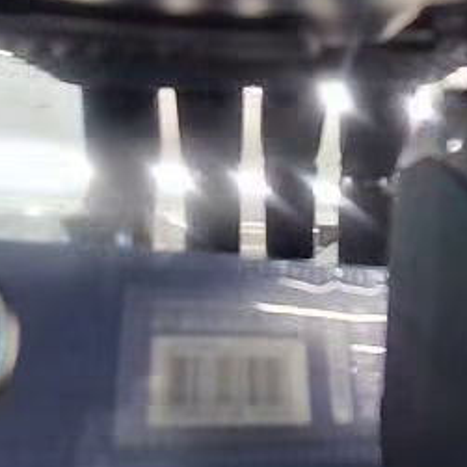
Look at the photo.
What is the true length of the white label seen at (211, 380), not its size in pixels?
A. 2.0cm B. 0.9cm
A
